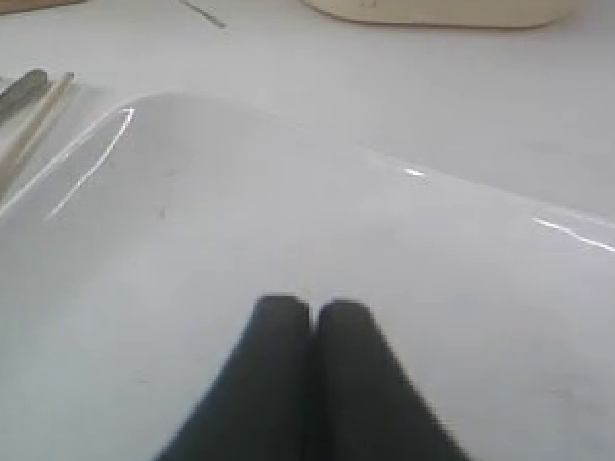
[request] Range to the white square plate located at (544,367)? Reply in plain English.
[reply] Maybe 33.6 centimetres.
[request] Tell me: the spot at (194,297) or the spot at (410,7), which is nearer the camera? Reply in plain English.
[reply] The spot at (194,297) is in front.
[request] What's the depth of the spot at (38,169) in this frame? Reply in plain English.
[reply] The spot at (38,169) sits about 40.5 centimetres away.
[request] Which one is more in the foreground, the spot at (286,229) or the spot at (171,7)? Reply in plain English.
[reply] The spot at (286,229) is the nearer one.
[request] The spot at (280,120) — depth? Reply in plain English.
[reply] It's about 41.6 centimetres away.
[request] What is the depth value of the spot at (457,171)? Reply in plain English.
[reply] Estimated at 42.1 centimetres.
[request] What is the distance between the white square plate located at (544,367) and the spot at (410,7), measured point to point? Reply in plain English.
[reply] About 22.0 centimetres.
